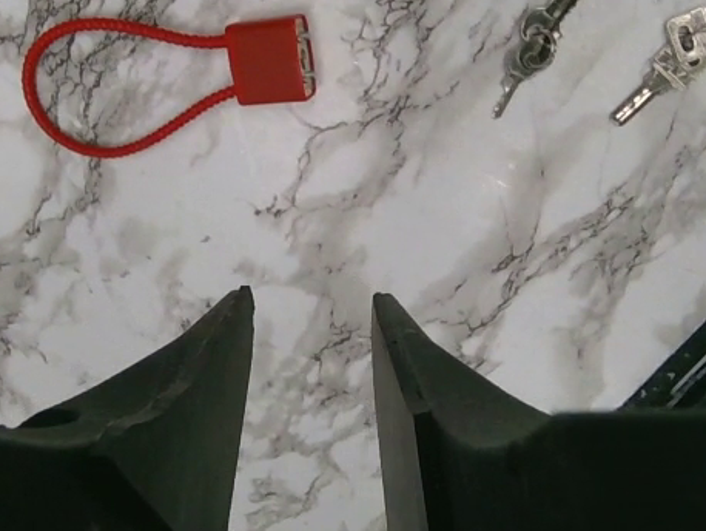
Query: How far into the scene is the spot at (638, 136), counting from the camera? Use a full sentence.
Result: The spot at (638, 136) has a depth from the camera of 25.7 cm.
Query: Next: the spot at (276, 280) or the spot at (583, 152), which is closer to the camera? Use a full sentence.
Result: In the depth comparison of the spot at (276, 280) and the spot at (583, 152), the closer one is the spot at (583, 152).
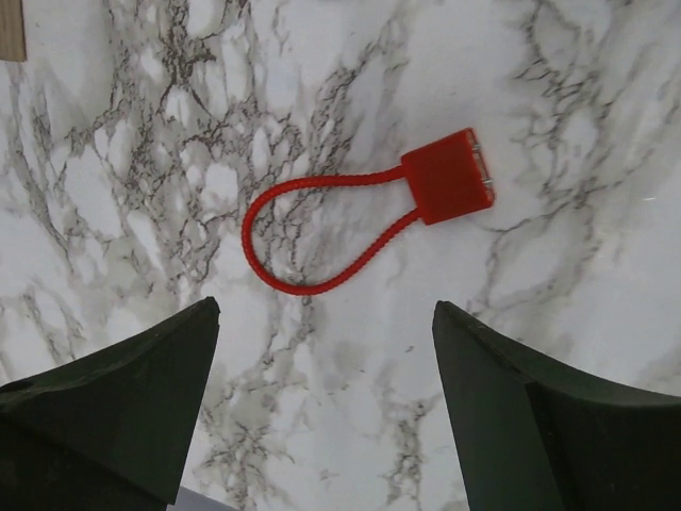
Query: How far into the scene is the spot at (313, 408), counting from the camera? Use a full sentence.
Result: The spot at (313, 408) has a depth from the camera of 28.1 cm.
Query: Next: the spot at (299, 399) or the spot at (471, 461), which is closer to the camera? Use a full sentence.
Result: In the depth comparison of the spot at (299, 399) and the spot at (471, 461), the closer one is the spot at (471, 461).
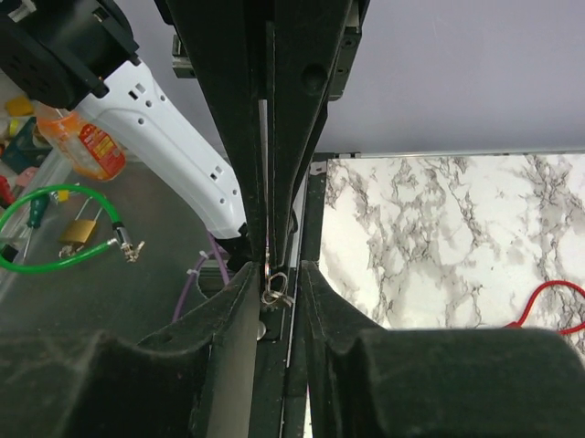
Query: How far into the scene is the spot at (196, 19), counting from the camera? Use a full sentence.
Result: The spot at (196, 19) has a depth from the camera of 9.3 cm.
